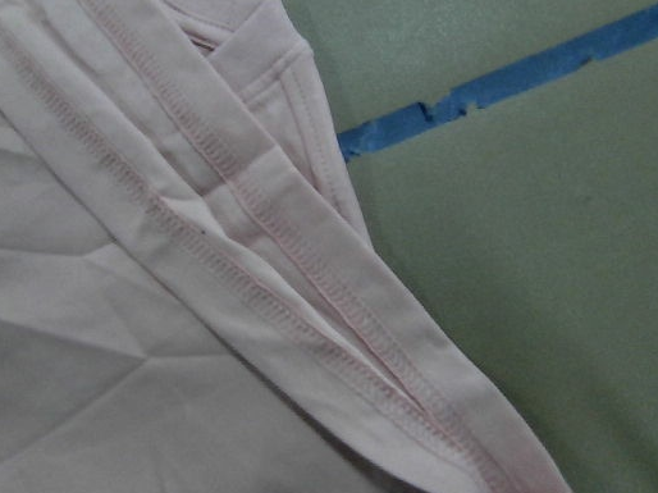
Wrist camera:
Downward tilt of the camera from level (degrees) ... 81
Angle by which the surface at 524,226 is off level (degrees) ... 0
